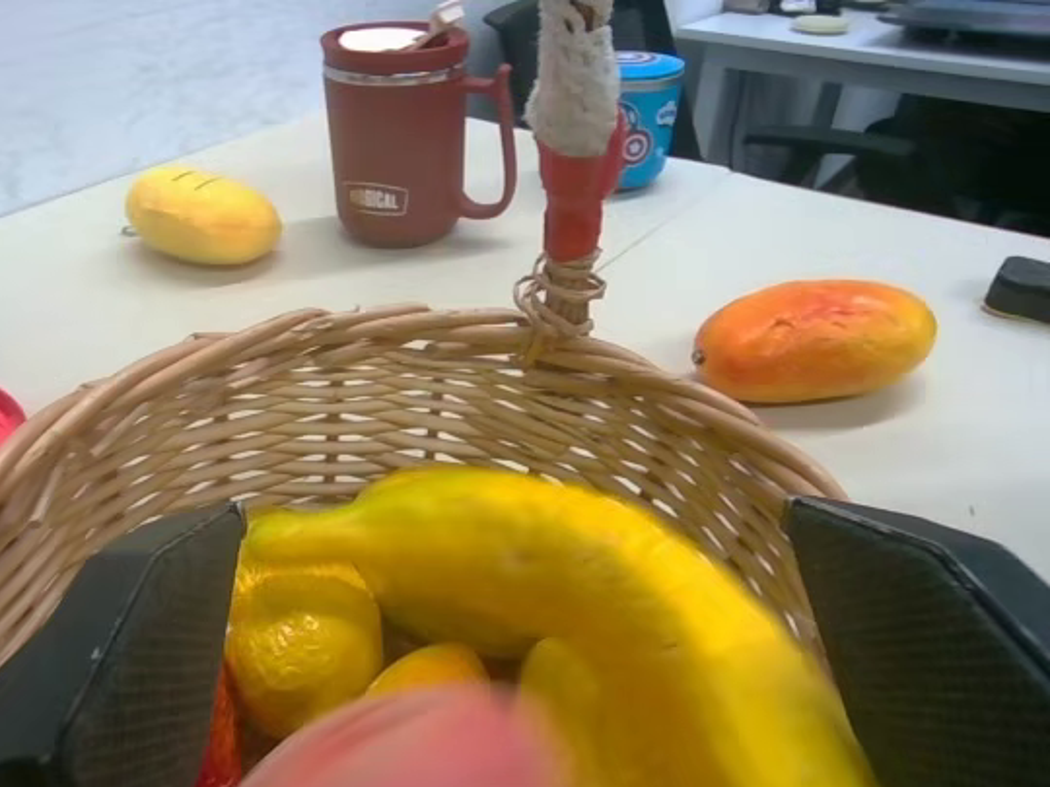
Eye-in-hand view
Operator: Teleop here, how wide is the mango @ (831,339) so I can set the jaws (mm)?
Robot: 56
Operator: The basket or the mango @ (831,339), farther from camera?
Robot: mango
Operator: The basket @ (314,403) from the mango @ (831,339), distance (mm)?
Robot: 237
